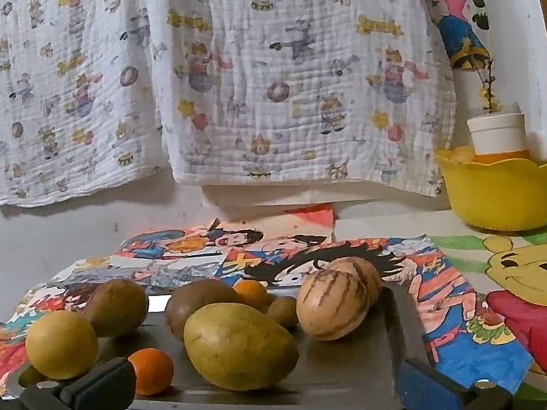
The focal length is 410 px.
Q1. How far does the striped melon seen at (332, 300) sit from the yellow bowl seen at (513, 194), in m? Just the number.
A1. 0.307

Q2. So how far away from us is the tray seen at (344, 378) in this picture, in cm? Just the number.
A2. 25.3

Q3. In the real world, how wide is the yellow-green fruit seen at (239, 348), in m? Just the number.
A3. 0.068

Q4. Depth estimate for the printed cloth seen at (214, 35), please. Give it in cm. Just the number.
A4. 58.6

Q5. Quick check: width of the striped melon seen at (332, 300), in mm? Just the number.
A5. 53

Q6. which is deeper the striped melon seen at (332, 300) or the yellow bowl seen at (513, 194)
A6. yellow bowl

